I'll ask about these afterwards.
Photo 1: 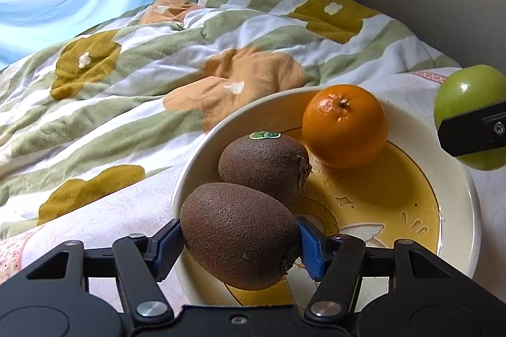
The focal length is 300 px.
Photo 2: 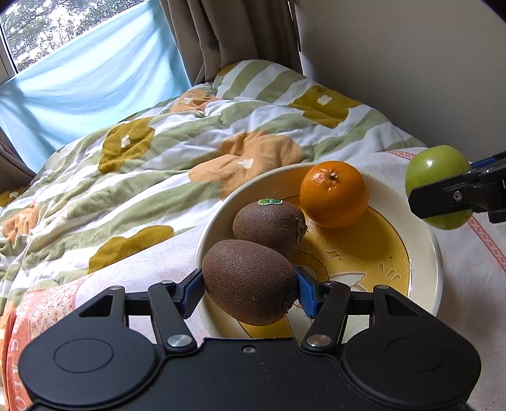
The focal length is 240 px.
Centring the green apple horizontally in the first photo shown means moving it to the left.
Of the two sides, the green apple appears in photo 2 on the right.
